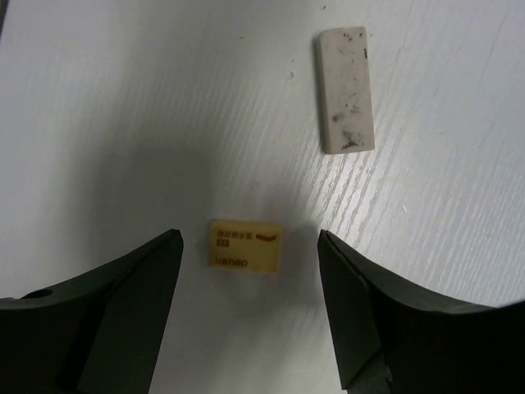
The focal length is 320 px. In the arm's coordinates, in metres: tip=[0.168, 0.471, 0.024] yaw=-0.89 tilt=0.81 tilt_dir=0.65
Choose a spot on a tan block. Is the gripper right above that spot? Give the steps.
Tan block: pixel (244, 243)
Where the gripper would land: (249, 237)
Error right in the picture: about -0.002 m
Error up in the picture: about -0.002 m
Picture right, in the arm's axes = (cos(yaw), sin(yaw)) = (cos(-0.89), sin(-0.89)) = (0.629, -0.777)
Picture up, in the arm's axes = (-sin(yaw), cos(yaw)) = (0.777, 0.629)
Move = error right * picture right + error up * picture up = -0.002 * (0.629, -0.777) + (-0.002) * (0.777, 0.629) = (-0.003, 0.000) m
Goal = tip + move = (0.168, 0.471) + (-0.003, 0.000) = (0.165, 0.471) m
Length of the move = sqrt((-0.003)^2 + 0.000^2) = 0.003 m
Lined up (within 0.02 m)? 0.003 < 0.02, so yes
